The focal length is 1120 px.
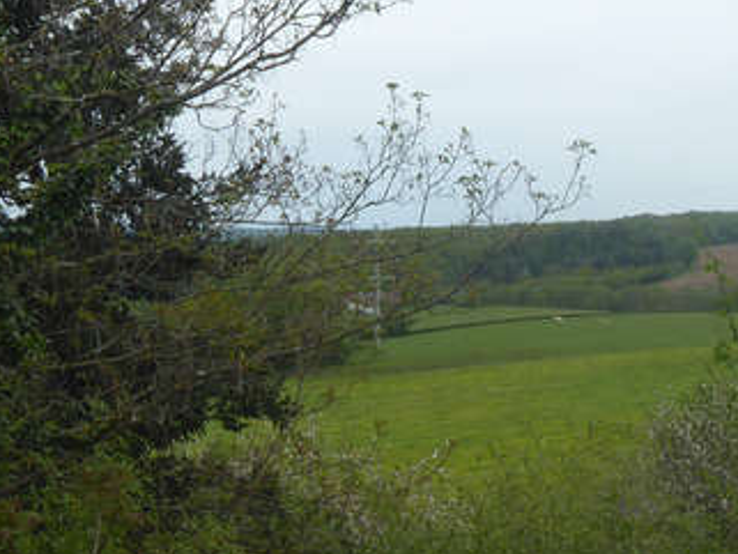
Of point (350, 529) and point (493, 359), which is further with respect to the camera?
point (493, 359)

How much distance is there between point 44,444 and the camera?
33.6 ft

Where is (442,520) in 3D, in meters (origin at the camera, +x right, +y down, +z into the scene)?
(0.70, 2.21, 10.35)

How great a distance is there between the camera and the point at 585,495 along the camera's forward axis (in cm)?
1215

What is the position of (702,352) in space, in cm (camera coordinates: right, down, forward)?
(587, 137, 1917)

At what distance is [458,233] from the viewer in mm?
11163

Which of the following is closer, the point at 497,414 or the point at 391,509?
the point at 391,509

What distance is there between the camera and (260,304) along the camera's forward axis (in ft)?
38.5

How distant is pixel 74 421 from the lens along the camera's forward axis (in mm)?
11194

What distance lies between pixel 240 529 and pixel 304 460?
209cm

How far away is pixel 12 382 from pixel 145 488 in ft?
6.99

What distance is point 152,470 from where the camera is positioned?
11901 mm

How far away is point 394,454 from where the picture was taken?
76.6 ft

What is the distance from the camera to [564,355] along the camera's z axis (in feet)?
107

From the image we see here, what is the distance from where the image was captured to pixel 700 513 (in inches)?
427

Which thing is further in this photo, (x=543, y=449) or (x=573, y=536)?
(x=543, y=449)

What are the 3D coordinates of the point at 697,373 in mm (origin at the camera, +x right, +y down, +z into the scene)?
(6102, 1824, 20237)

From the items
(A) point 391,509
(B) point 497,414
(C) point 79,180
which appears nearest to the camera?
(C) point 79,180

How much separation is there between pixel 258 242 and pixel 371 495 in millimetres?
3079

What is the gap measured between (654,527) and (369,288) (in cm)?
414

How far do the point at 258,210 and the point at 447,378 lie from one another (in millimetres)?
22712

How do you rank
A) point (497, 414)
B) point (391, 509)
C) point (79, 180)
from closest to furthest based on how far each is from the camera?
1. point (79, 180)
2. point (391, 509)
3. point (497, 414)

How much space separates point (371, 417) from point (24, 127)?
7292 mm
